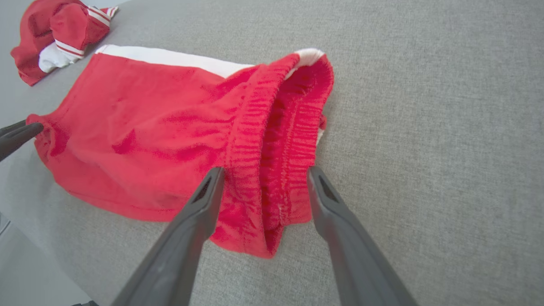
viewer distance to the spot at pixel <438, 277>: 10.1 centimetres
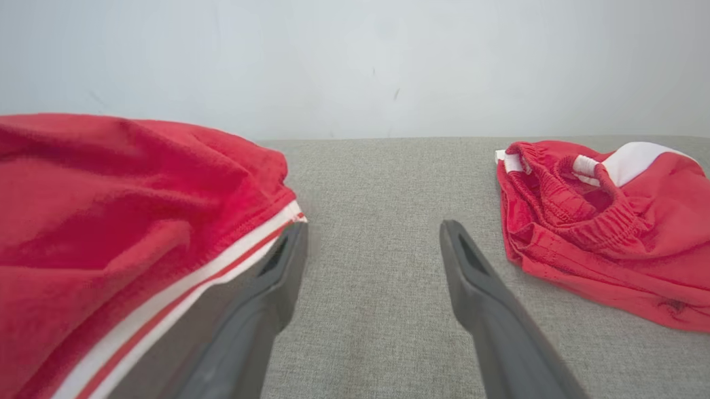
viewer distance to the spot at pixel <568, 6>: 37.9 centimetres
